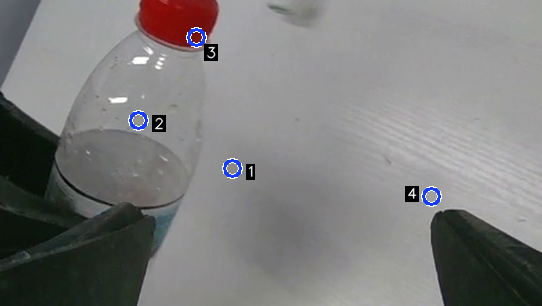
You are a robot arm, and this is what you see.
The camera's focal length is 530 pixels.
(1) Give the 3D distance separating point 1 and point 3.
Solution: around 28 centimetres
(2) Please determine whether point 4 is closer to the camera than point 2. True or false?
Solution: false
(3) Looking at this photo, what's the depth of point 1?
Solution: around 49 centimetres
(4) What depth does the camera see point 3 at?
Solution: around 22 centimetres
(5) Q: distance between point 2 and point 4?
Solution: around 24 centimetres
